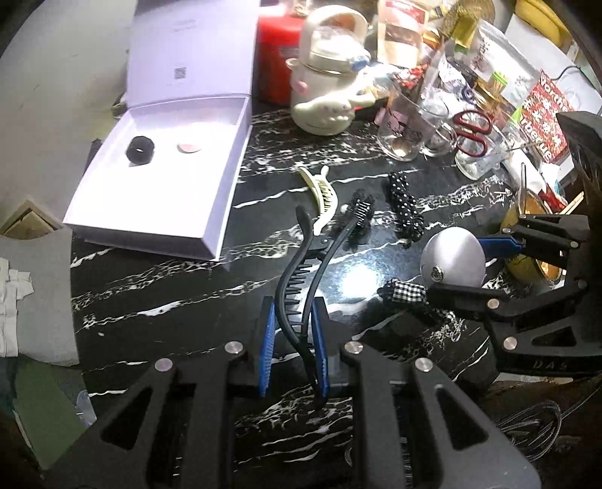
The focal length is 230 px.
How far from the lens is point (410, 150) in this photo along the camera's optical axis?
299 mm

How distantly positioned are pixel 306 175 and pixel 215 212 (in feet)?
0.41

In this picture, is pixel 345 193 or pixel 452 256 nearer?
pixel 452 256

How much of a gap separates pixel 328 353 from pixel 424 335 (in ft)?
0.70

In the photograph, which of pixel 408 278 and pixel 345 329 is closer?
pixel 345 329

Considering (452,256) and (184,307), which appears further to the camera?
(184,307)

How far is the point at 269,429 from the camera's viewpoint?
0.583 ft

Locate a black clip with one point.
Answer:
(301,286)

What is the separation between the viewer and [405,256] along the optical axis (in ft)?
0.86

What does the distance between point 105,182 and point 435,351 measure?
0.52 m

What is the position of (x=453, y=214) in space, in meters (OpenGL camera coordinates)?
(0.247, 0.041, -0.295)

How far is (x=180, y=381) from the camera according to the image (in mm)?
61

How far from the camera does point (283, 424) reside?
18.1cm

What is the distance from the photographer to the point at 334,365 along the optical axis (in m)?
0.07

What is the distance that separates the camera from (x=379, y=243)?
0.27m

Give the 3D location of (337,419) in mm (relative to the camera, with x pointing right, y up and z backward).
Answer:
(46, -187, -185)

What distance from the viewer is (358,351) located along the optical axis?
75 millimetres

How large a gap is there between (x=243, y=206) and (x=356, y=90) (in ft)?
0.69
